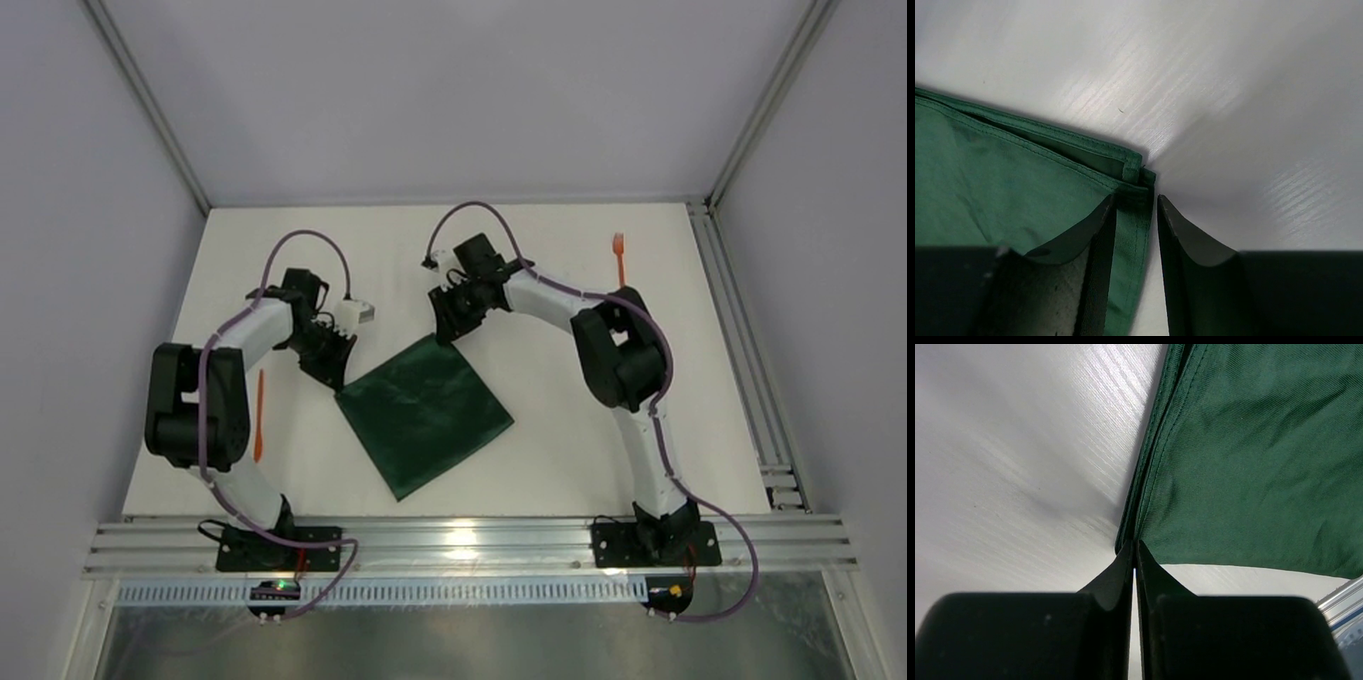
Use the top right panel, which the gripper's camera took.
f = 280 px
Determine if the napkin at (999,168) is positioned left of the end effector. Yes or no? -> Yes
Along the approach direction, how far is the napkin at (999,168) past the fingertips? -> Approximately 35 mm
